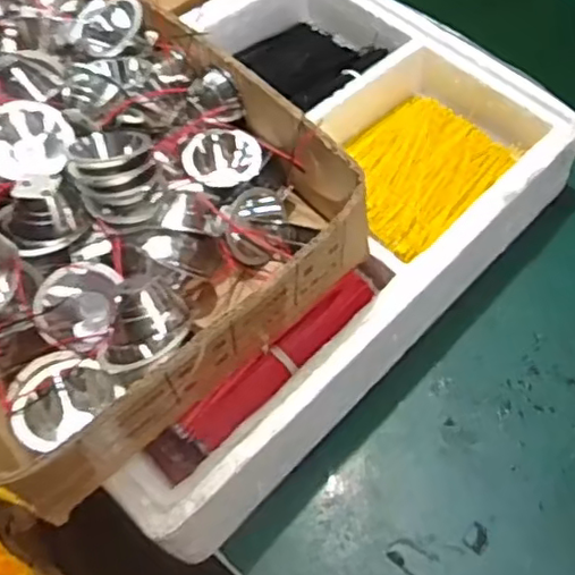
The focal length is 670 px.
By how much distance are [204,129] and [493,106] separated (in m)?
0.231

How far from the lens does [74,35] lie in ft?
1.437

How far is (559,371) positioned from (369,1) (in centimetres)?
34.7

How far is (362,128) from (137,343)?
271mm

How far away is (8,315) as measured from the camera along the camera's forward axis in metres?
0.383

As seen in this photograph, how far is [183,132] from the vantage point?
0.428 meters

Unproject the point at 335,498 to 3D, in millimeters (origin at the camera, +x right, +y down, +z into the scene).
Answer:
(33, 123, 432)

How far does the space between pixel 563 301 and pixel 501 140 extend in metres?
0.141

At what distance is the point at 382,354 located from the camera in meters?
0.457

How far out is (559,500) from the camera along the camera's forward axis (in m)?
0.409

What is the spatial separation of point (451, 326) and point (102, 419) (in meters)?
0.241

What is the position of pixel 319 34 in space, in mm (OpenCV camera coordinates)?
(28, -234, 596)

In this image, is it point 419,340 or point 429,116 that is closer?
point 419,340

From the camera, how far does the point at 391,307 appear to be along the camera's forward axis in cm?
40.5

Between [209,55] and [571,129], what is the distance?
26.1 centimetres

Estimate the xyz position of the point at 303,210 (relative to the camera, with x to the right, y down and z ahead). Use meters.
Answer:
(0.012, -0.051, 0.434)

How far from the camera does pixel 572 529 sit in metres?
0.402

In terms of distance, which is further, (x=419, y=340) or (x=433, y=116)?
(x=433, y=116)

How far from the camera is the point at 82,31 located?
0.438m

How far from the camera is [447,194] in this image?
473 mm
